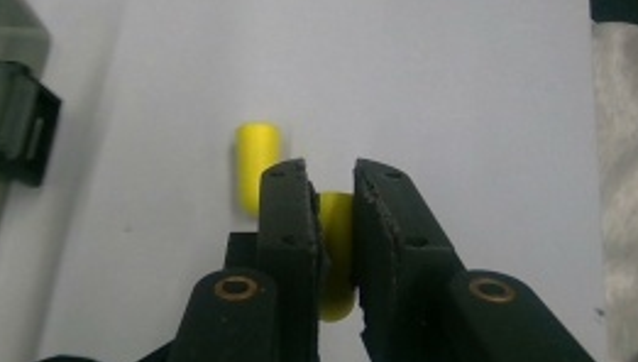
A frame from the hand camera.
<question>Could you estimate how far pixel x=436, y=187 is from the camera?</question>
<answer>Roughly 15.6 centimetres.</answer>
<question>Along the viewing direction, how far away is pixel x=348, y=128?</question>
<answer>Roughly 15.9 centimetres.</answer>
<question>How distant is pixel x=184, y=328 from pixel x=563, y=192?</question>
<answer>Roughly 12.9 centimetres.</answer>
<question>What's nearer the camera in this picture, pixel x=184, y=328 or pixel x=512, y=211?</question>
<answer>Pixel x=184, y=328.</answer>
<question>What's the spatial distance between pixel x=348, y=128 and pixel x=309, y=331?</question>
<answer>Roughly 9.0 centimetres.</answer>
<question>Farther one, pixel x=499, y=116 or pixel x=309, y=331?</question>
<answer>Pixel x=499, y=116.</answer>
